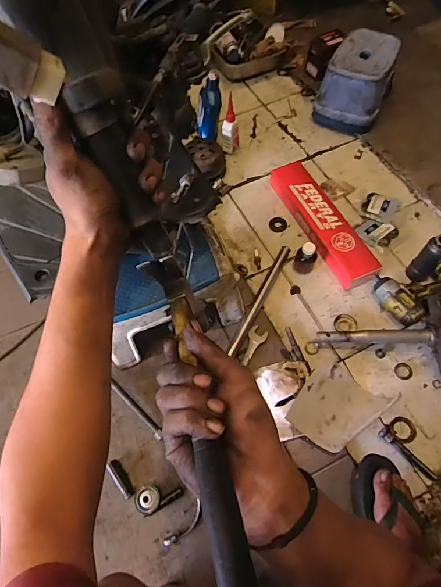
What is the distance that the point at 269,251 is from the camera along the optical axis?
3.365 feet

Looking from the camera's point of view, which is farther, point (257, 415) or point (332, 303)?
point (332, 303)

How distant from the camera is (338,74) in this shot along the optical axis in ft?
3.565

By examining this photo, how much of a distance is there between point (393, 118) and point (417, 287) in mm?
716

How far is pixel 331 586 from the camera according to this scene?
0.284 m

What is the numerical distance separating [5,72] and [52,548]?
0.306 metres

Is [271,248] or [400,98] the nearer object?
[271,248]

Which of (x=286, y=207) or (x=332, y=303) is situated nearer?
(x=332, y=303)

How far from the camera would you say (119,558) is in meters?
0.697

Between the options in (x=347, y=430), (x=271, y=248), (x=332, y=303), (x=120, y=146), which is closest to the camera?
(x=120, y=146)

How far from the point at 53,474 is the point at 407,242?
3.368ft

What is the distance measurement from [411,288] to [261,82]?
3.107 feet

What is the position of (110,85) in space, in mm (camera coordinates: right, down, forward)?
(-80, -153, 273)

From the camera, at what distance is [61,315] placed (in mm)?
300

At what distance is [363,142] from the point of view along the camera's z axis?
1.184 meters

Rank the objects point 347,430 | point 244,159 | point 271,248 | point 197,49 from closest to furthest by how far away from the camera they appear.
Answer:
point 197,49
point 347,430
point 271,248
point 244,159

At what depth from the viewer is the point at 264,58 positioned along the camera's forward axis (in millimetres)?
1341

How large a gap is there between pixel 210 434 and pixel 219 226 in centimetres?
86.7

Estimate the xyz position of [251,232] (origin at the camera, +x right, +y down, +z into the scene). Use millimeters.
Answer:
(88, -171, 1051)

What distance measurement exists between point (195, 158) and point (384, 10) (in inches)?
44.81

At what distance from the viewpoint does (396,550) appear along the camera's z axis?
330 millimetres

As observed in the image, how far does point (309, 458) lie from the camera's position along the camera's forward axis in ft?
2.496

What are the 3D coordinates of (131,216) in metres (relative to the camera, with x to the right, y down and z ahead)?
(-0.077, -0.067, 0.322)
